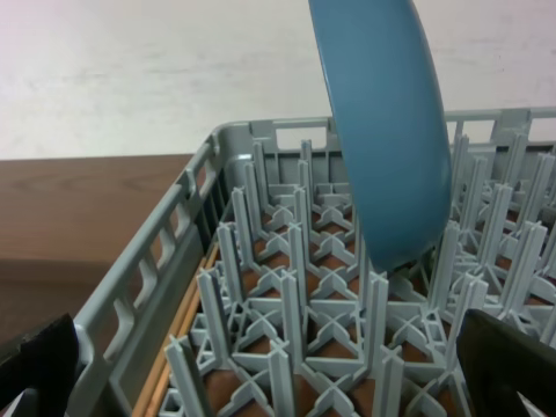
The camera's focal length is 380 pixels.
- Give me the depth of the spot at pixel [459, 163]. Answer in cm. Format: JSON
- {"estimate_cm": 43.8}
- Which is at a greater distance from the camera, the spot at pixel [345, 71] or the spot at pixel [87, 68]? Format: JSON
- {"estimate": "spot at pixel [87, 68]"}
- Report the depth value at the spot at pixel [330, 276]. Answer in cm. Format: JSON
- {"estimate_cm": 32.1}
- Which is at a greater distance from the camera, the spot at pixel [85, 373] or the spot at pixel [313, 204]? Format: JSON
- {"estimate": "spot at pixel [313, 204]"}
- Would you say the spot at pixel [421, 174] lies more than 7 cm from where the camera is? Format: JSON
- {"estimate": true}
- How far is it from the spot at pixel [313, 204] over to the spot at pixel [345, 71]? Answer in cm. Format: JSON
- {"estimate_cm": 27.8}
